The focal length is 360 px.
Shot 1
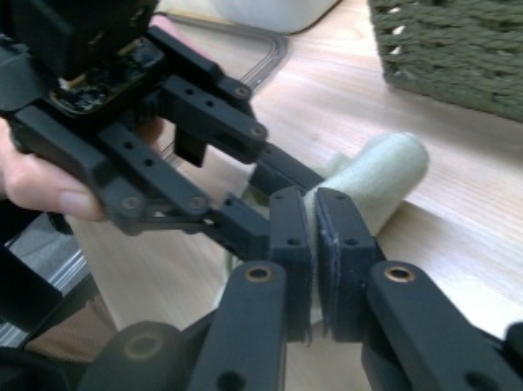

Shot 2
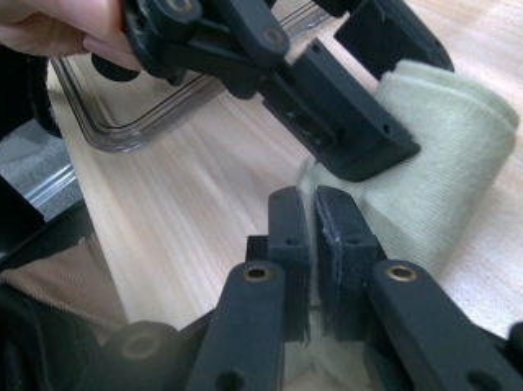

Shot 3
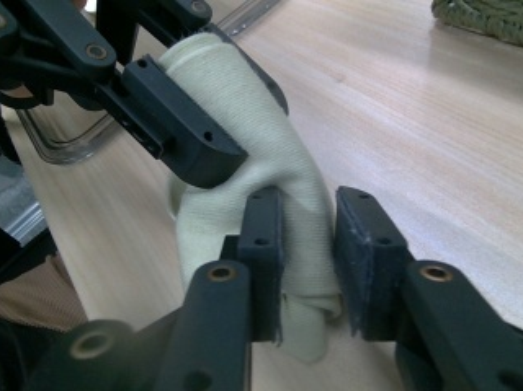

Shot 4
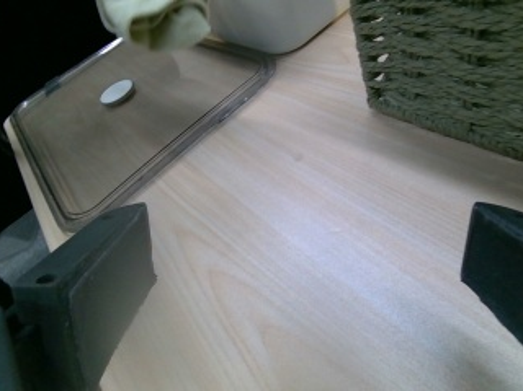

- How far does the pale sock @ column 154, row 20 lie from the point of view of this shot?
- 205 mm, roughly.
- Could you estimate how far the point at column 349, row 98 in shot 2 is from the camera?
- 87 mm, roughly.
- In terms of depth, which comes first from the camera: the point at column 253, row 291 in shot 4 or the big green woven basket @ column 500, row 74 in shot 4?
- The big green woven basket @ column 500, row 74 in shot 4.
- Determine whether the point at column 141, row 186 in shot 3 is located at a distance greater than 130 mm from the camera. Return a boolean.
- true
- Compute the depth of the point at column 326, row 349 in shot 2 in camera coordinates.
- It's 84 mm away.
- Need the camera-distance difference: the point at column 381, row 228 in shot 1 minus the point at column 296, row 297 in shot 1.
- The point at column 381, row 228 in shot 1 sits 78 mm further back.
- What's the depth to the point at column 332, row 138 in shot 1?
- Its depth is about 198 mm.
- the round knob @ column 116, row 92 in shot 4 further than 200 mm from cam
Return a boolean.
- true
